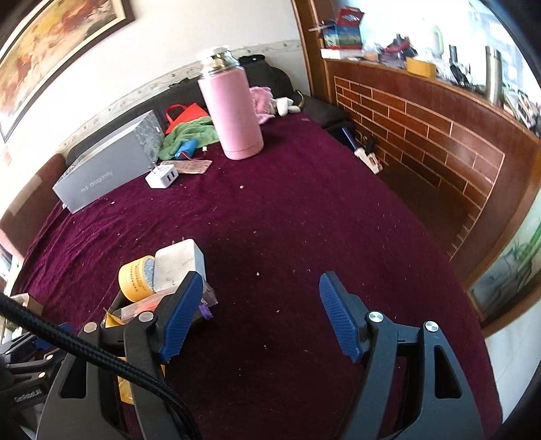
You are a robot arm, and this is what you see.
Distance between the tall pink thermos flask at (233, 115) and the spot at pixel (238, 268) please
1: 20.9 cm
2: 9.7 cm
1
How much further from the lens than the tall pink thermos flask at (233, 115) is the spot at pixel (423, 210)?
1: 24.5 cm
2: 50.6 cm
1
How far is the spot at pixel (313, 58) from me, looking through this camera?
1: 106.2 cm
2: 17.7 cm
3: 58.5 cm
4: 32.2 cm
1
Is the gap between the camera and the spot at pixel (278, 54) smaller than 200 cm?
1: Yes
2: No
1
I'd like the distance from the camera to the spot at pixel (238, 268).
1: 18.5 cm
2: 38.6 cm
1
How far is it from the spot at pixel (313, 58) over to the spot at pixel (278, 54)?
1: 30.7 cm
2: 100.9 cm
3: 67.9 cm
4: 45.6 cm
1
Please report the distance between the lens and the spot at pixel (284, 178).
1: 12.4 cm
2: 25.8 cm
2
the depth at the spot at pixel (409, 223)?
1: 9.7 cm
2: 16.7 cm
2
